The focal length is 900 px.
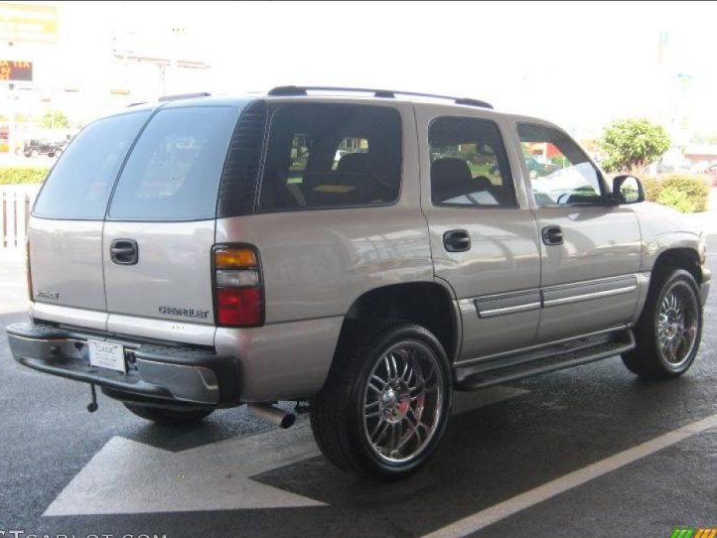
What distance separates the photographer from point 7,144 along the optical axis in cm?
6532

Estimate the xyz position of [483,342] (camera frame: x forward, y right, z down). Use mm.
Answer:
(5244, 725, 430)

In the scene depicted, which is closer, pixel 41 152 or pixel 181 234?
pixel 181 234

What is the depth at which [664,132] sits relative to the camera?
25.0 m

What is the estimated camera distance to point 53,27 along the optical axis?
47.9 metres

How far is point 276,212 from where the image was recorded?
4.29m

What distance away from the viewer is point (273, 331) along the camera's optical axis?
4.18m

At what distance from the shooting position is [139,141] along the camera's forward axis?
4.78 metres

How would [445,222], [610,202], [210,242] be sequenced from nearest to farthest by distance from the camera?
[210,242], [445,222], [610,202]

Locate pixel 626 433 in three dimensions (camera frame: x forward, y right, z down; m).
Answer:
(5.48, 1.63, 1.00)

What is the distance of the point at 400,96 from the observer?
5186 mm

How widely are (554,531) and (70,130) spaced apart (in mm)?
74325

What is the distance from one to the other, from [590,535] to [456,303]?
4.94ft

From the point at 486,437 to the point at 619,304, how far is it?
1.46 meters

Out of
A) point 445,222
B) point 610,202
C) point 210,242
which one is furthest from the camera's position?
point 610,202

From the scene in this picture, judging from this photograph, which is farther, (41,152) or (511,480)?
(41,152)

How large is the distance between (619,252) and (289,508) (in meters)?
3.04

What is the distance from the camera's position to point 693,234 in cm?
692

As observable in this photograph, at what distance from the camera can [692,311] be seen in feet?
22.7

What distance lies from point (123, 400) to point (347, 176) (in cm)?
169

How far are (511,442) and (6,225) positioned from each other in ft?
39.8

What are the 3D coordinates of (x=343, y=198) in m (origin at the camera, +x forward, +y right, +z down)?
(4.64, -0.08, -0.36)

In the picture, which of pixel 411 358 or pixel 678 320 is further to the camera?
pixel 678 320
